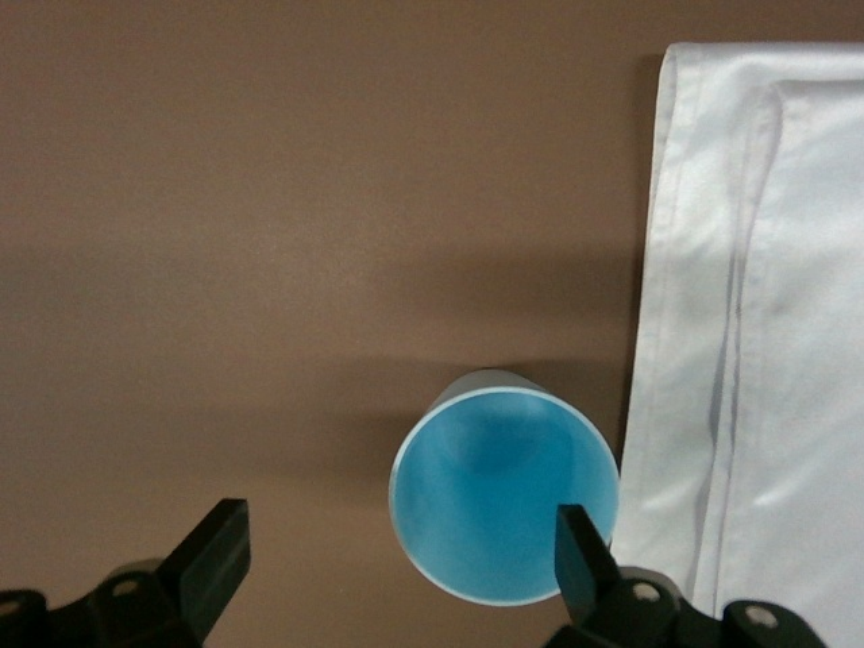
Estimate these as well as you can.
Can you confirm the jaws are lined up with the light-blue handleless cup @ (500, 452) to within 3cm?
No
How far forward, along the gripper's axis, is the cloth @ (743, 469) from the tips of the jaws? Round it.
8cm
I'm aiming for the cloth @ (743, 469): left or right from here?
Right
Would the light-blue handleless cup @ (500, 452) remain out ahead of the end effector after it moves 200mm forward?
No
